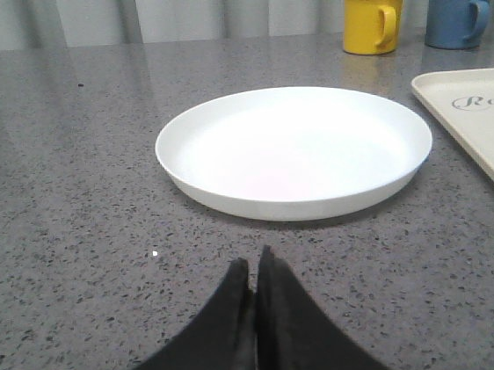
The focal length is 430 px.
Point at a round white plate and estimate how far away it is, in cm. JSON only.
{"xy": [294, 149], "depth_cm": 31.8}
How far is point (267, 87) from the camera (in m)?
0.46
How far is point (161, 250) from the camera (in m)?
0.22
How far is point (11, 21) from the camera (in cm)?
66.1
